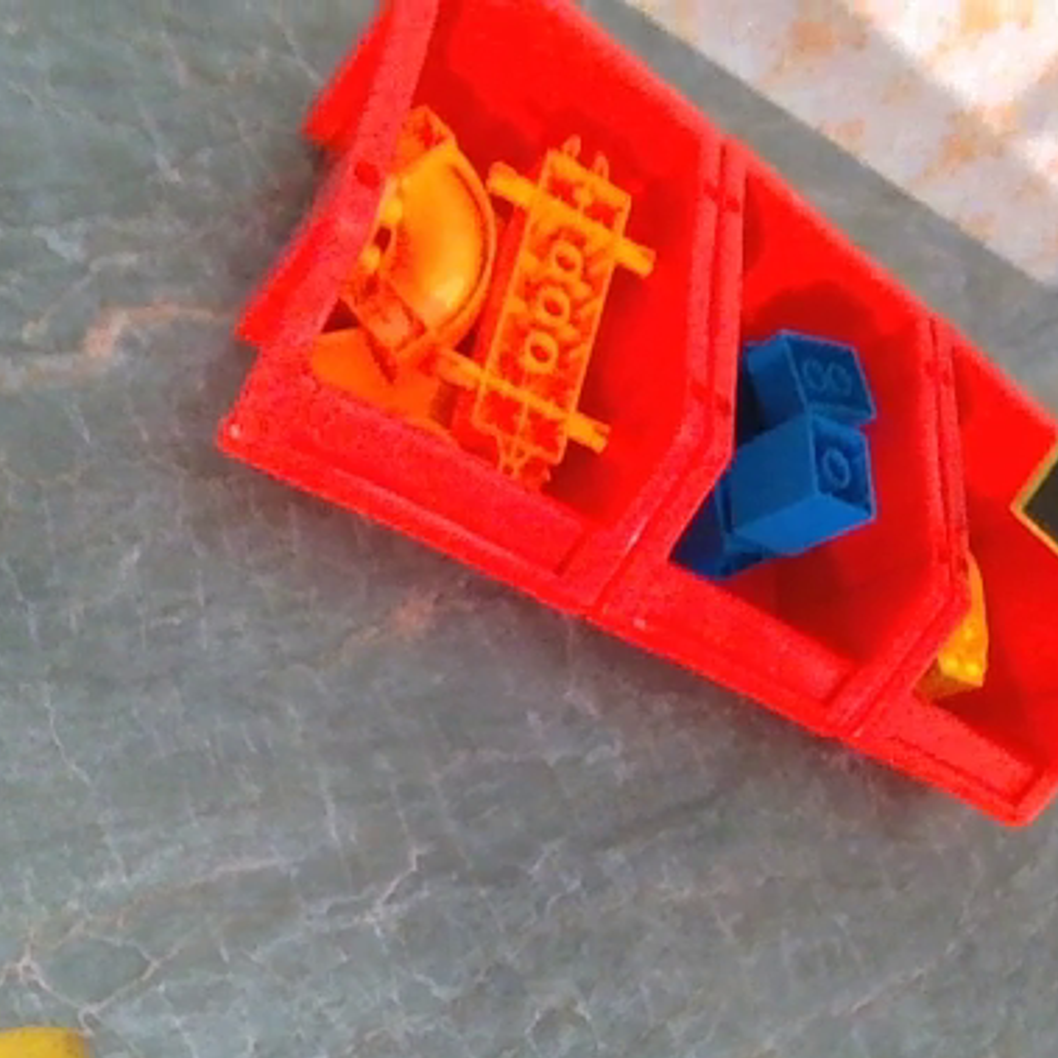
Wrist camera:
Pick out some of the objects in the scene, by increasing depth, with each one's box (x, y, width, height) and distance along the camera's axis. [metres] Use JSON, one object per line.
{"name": "orange toy brick", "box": [310, 327, 142, 114], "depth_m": 0.326}
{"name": "orange toy brick", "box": [343, 106, 157, 271], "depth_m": 0.333}
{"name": "orange toy brick", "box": [438, 137, 215, 352], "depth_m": 0.351}
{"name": "red plastic bin", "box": [223, 0, 508, 611], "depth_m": 0.358}
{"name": "blue toy brick", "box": [726, 413, 148, 143], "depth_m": 0.362}
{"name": "blue toy brick", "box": [676, 483, 94, 98], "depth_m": 0.394}
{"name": "blue toy brick", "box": [743, 332, 134, 95], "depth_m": 0.408}
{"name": "red plastic bin", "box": [600, 145, 369, 589], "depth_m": 0.416}

